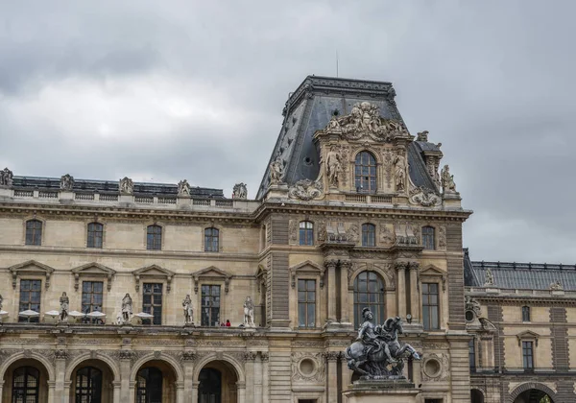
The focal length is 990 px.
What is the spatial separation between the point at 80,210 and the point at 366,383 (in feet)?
97.5

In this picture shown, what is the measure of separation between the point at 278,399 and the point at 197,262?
1131cm

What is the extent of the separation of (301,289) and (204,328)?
24.2 feet

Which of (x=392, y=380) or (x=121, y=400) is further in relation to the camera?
(x=121, y=400)

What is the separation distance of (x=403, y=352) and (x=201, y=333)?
69.8 ft

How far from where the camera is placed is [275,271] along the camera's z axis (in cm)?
6612

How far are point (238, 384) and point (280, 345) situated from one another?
3768 mm

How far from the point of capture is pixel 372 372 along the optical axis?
45125mm

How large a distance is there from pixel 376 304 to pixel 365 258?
128 inches

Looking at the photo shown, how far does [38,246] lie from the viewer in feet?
218

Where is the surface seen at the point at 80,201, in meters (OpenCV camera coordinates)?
(-14.20, -0.03, 67.44)

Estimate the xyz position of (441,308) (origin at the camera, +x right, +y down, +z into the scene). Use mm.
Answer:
(10711, 7487, 69062)

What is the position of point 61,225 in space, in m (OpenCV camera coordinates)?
(-15.40, 1.67, 67.25)

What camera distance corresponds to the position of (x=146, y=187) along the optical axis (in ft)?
246

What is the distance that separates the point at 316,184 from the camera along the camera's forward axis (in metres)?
68.4

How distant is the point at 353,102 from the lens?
7438 cm

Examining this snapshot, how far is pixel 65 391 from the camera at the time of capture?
61.1 metres

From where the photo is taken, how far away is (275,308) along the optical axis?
6581cm

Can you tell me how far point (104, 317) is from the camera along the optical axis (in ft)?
218

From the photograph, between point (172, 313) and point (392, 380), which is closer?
point (392, 380)

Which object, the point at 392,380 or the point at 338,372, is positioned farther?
the point at 338,372
